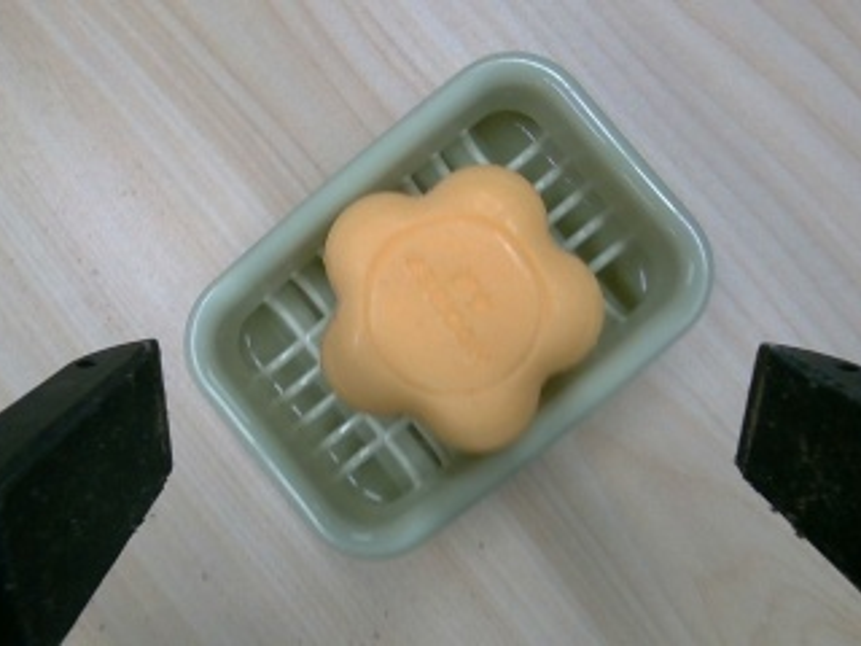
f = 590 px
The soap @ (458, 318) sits 122 millimetres from the camera.
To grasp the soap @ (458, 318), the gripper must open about 59 millimetres.
